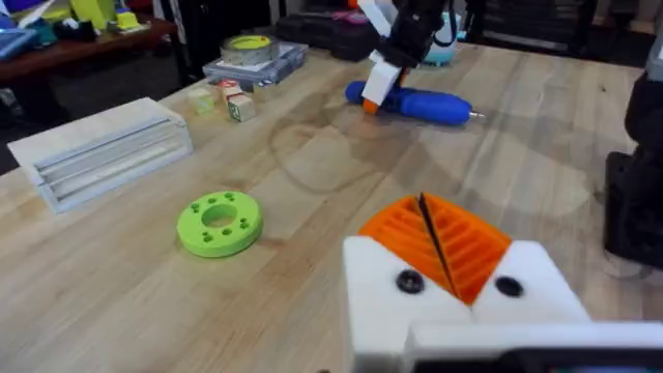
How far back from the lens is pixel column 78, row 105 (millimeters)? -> 2688 millimeters
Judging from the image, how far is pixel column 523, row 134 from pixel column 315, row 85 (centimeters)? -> 37.0 centimeters
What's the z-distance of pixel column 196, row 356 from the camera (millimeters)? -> 303 millimeters
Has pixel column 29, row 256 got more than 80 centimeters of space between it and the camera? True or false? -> False
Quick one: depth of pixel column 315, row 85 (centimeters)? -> 71.7 centimeters
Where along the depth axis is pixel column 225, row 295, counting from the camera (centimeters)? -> 34.8 centimeters
